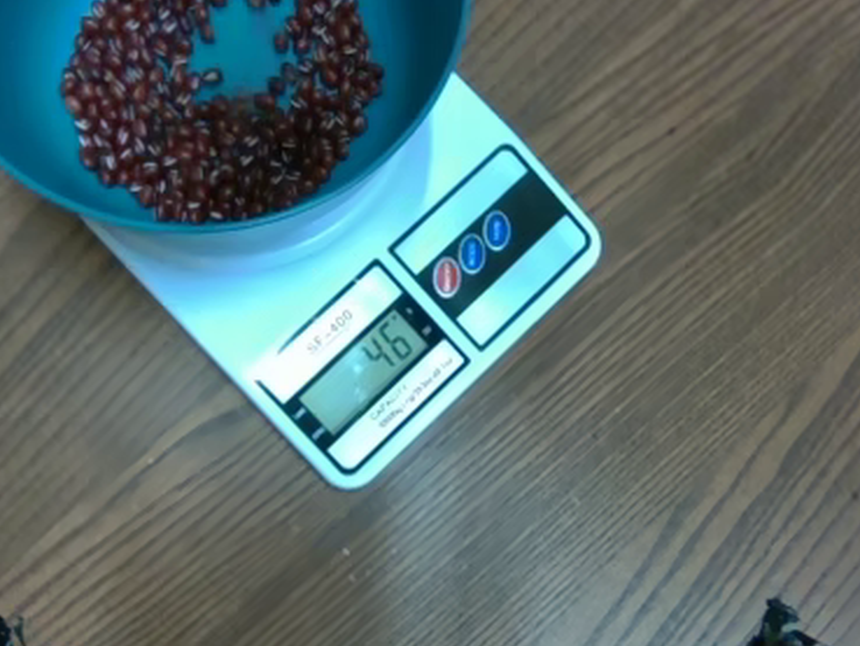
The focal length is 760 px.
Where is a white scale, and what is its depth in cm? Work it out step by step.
Location: (357, 318)
Edges: (218, 362), (491, 107)
Apparent span = √((491 - 218)² + (362 - 107)²) = 374 px
Actual span ≈ 15.2 cm
Depth = focal length × actual span / apparent span = 760 × 15.2 / 374 = 30.9 cm
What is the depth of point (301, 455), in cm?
29.6
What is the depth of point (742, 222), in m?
0.337
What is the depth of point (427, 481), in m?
0.314
